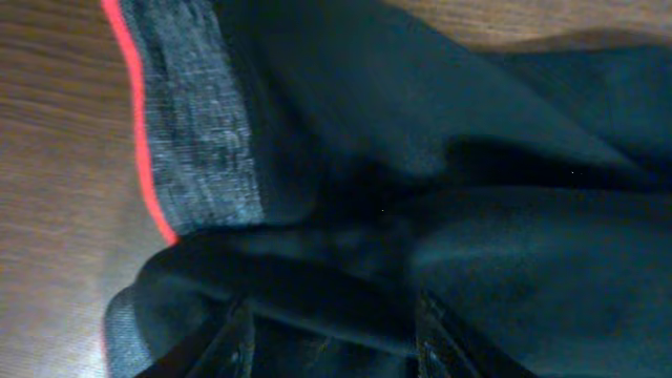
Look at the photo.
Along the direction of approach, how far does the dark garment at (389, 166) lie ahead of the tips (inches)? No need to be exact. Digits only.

2

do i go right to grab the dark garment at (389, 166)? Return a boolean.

True

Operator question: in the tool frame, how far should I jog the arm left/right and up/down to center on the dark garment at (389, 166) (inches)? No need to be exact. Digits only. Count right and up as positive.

(1, 1)

